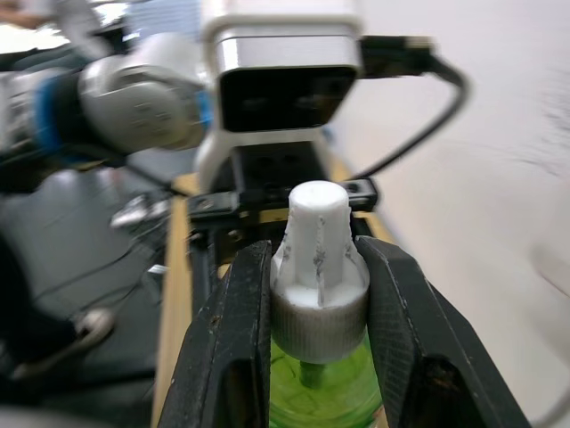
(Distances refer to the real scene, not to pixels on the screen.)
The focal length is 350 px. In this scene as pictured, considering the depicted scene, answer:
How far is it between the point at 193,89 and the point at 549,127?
0.690 feet

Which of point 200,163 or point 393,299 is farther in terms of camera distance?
point 200,163

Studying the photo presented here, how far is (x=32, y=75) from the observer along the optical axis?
0.22 metres

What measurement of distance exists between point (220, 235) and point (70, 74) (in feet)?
0.53

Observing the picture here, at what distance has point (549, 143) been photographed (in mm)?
208

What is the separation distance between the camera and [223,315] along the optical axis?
0.216 feet

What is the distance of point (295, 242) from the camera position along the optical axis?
7.9 cm

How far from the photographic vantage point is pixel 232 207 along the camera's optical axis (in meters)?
0.13

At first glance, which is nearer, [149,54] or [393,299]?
[393,299]

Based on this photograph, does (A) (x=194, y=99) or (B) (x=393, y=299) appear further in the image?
(A) (x=194, y=99)

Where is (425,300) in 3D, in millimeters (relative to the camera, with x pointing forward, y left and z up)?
(67, -27, -16)

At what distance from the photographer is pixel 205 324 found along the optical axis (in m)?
0.07

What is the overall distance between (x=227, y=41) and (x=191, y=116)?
10.9 cm

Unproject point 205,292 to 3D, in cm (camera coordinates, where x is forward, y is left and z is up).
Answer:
(11.9, 2.8, -2.7)

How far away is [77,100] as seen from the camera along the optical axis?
0.658 feet

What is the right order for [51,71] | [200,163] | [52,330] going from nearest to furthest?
1. [200,163]
2. [51,71]
3. [52,330]

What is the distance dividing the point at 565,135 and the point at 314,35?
0.18 meters

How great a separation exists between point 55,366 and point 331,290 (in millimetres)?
1171

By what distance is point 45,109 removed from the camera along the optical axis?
204 mm

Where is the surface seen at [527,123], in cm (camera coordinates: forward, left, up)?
(22.1, -15.6, 5.9)

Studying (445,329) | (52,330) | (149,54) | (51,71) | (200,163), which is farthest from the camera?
(52,330)

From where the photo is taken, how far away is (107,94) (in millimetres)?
190

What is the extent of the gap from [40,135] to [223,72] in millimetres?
174
